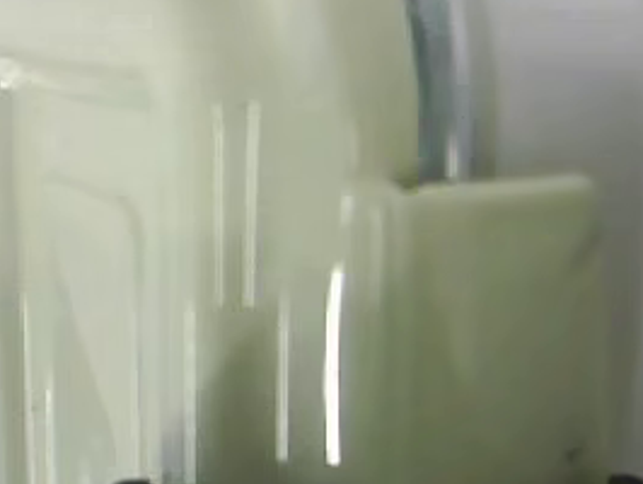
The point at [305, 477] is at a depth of 9 cm.
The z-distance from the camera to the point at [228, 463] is 10 cm.
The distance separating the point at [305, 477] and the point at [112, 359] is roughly 3 cm.
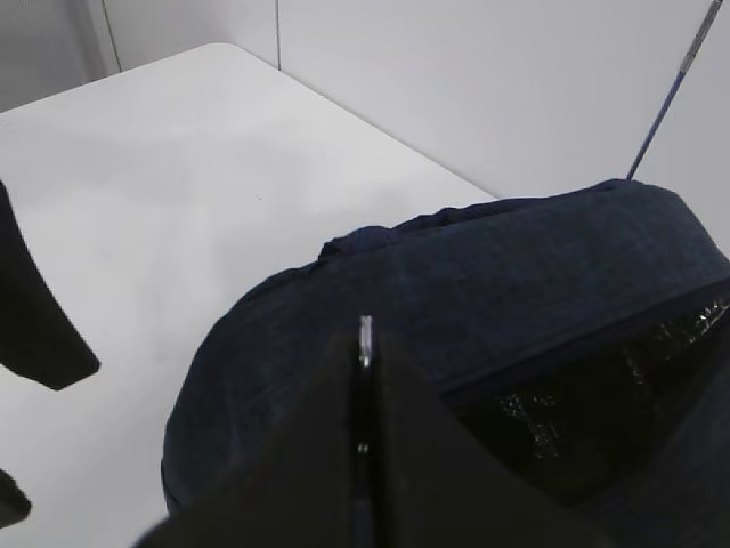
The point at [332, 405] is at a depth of 9 cm.
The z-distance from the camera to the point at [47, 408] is 35 cm.
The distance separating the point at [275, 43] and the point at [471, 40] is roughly 28 cm.
